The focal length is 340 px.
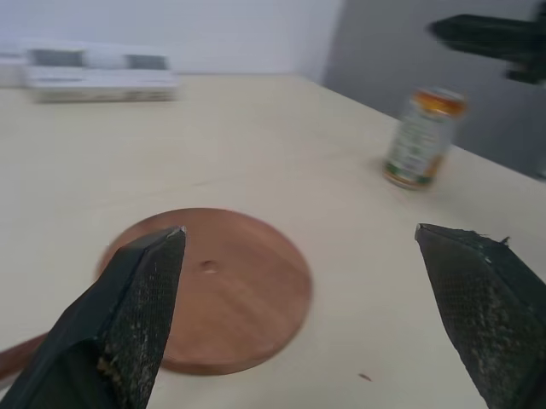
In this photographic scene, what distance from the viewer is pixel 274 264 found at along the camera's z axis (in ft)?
0.759

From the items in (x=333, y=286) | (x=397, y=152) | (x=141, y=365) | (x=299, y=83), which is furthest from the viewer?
(x=299, y=83)

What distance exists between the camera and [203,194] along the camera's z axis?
0.305 metres

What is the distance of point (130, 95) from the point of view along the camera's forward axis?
47.0 cm

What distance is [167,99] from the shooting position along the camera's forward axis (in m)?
0.502

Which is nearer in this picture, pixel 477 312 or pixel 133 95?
pixel 477 312

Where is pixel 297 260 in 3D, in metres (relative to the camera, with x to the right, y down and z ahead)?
(0.018, 0.039, 0.240)

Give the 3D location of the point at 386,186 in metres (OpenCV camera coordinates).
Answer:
(0.136, -0.024, 0.403)

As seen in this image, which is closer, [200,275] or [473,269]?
[473,269]

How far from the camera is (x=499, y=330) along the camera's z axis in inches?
2.57

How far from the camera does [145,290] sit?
7.2cm

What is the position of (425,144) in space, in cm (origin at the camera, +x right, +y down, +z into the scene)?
(16.1, -6.5, 35.2)

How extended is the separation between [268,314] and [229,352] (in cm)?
3.4

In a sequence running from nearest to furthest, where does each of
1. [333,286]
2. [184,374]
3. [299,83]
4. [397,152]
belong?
[184,374], [333,286], [397,152], [299,83]

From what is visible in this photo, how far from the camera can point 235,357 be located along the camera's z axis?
0.170m

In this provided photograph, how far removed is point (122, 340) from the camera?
0.202ft

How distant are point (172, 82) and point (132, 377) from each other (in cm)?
50.1

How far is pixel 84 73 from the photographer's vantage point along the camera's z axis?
0.454 metres

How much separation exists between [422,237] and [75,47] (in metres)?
0.536

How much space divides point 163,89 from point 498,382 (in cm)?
51.2

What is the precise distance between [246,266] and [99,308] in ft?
0.542

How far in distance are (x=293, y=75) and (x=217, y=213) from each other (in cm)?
64.3

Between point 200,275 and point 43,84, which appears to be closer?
point 200,275
